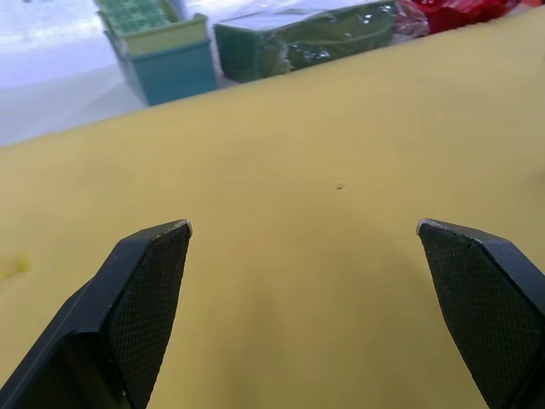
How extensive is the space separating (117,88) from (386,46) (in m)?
0.370

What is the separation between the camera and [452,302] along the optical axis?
0.274 ft

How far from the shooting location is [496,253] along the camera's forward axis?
2.81 inches

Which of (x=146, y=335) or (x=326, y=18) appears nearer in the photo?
(x=146, y=335)

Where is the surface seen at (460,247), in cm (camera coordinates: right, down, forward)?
(4.4, 1.1, 8.2)

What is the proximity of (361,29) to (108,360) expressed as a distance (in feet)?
1.546

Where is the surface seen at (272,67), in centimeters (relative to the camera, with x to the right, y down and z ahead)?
(-0.3, -15.8, 40.3)

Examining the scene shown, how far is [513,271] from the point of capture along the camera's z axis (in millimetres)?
66

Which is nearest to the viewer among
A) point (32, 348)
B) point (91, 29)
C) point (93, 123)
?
point (32, 348)

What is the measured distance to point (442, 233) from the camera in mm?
91

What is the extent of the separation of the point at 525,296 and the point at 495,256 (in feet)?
0.036

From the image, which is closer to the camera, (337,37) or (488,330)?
(488,330)

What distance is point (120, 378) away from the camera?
6.1 cm

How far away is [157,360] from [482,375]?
0.231 ft

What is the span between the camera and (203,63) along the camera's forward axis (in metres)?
0.393

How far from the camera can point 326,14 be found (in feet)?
1.340

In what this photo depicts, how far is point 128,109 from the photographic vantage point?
392mm

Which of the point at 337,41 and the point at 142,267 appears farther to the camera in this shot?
the point at 337,41

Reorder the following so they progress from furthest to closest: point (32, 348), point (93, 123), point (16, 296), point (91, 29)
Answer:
point (91, 29) > point (93, 123) > point (16, 296) > point (32, 348)

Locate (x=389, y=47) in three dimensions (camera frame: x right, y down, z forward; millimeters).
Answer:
(153, -206, 455)

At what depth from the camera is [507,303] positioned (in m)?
0.064

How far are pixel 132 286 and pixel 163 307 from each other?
1.7cm

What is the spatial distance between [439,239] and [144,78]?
1.211ft
